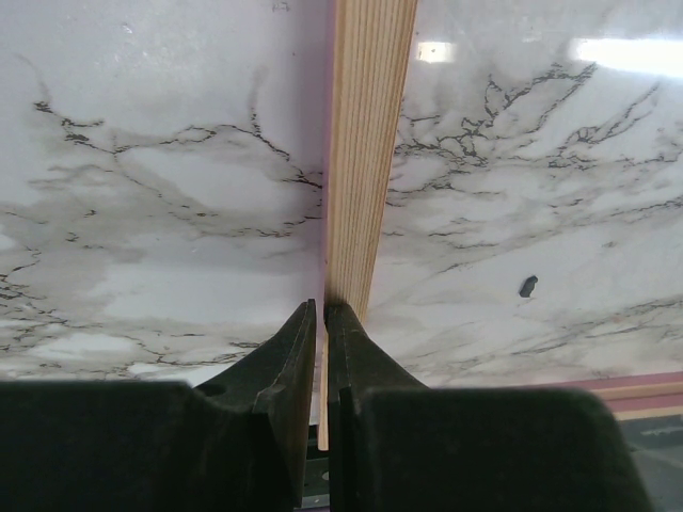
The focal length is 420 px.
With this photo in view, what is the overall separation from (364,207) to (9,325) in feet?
0.500

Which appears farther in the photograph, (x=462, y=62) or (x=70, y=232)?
(x=70, y=232)

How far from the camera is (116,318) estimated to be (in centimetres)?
17.0

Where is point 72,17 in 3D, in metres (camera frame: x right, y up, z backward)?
(-0.061, 0.054, -0.092)

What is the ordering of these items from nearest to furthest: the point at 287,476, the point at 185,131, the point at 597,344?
the point at 287,476 < the point at 185,131 < the point at 597,344

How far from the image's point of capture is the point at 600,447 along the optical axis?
0.100ft

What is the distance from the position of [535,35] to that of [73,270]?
16.4cm

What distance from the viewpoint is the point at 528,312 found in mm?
202

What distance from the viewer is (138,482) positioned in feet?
0.095

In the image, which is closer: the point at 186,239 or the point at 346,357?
the point at 346,357

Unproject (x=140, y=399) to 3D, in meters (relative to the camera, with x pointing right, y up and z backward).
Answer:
(-0.016, -0.011, -0.032)

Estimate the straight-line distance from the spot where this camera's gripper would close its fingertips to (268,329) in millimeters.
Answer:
48

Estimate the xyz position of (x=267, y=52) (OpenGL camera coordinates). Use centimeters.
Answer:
(-1.9, 5.1, -10.2)

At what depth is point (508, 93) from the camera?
0.117 metres

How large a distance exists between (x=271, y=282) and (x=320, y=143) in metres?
0.063

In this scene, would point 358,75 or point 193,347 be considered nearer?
point 358,75

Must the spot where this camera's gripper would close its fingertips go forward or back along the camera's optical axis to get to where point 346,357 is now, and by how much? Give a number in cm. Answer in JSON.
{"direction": "back", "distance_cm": 5.7}

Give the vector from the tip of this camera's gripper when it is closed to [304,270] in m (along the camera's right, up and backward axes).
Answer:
(-0.009, 0.015, -0.012)

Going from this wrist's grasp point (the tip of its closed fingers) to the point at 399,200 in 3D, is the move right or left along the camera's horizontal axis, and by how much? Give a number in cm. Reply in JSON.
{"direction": "right", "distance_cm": 2.5}

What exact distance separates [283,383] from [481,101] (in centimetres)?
9.4

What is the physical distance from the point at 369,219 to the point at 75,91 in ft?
0.277

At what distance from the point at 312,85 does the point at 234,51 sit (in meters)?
0.021

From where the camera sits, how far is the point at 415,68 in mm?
109

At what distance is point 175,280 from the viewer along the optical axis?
0.516ft

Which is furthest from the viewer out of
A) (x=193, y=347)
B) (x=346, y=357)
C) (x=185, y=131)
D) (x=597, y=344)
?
(x=597, y=344)

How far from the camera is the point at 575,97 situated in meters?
0.121

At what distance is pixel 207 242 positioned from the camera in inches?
5.73
